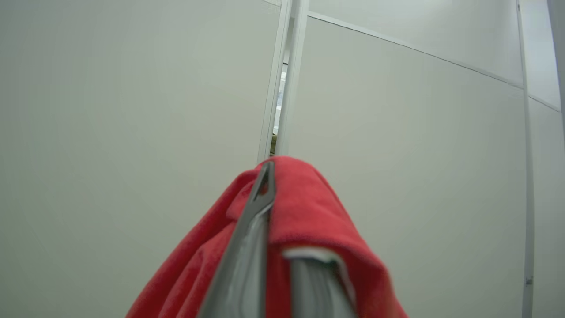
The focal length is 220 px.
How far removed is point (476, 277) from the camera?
2.380 feet

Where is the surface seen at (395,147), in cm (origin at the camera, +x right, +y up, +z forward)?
(35.9, 3.3, 66.3)

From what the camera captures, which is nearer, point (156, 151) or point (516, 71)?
point (156, 151)

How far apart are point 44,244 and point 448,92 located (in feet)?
3.89

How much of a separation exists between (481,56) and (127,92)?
3.771 ft

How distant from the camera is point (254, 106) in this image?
1.874ft

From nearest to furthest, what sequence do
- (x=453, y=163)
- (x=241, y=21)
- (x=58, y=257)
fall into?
1. (x=58, y=257)
2. (x=241, y=21)
3. (x=453, y=163)

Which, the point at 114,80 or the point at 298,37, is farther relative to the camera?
the point at 298,37

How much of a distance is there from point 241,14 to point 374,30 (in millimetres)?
400

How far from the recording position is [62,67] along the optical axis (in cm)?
46.2

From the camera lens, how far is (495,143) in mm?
766

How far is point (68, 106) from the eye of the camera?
0.46m

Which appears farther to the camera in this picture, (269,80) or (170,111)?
(269,80)

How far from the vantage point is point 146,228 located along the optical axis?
0.49m

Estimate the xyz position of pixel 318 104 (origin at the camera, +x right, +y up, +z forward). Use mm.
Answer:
(110, 152, 604)

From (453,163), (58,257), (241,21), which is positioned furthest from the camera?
(453,163)

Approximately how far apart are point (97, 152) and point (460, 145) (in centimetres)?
105.9

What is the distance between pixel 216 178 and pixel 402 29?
73.0cm

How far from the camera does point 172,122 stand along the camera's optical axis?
51.7 centimetres

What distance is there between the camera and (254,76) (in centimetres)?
57.5

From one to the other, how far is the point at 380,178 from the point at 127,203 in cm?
67.1

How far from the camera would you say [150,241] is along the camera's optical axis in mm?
489

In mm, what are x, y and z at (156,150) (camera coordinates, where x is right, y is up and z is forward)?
(-289, 19, 505)
